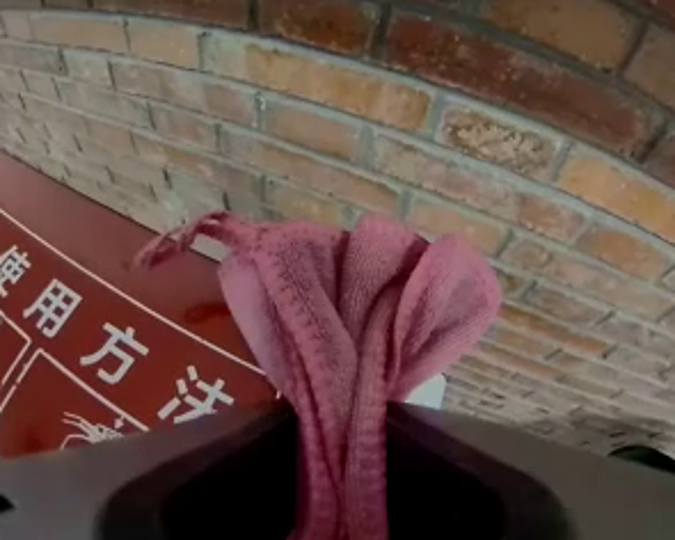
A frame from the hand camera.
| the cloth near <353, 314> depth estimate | 4 inches |
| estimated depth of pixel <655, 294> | 13 inches |
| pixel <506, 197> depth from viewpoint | 12 inches |
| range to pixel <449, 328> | 4 inches |
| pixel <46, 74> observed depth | 17 inches |
